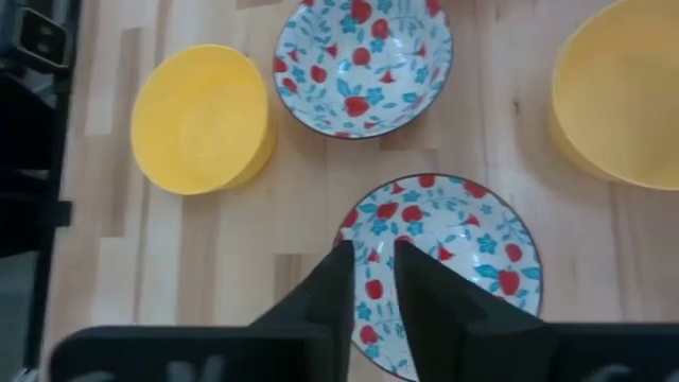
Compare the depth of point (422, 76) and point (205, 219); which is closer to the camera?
point (422, 76)
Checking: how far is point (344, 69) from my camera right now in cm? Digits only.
27.7
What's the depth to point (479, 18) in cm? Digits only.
27.0
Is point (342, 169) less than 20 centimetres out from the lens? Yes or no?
no
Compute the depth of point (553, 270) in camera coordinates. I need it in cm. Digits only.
23.3
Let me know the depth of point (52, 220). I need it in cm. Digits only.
32.7
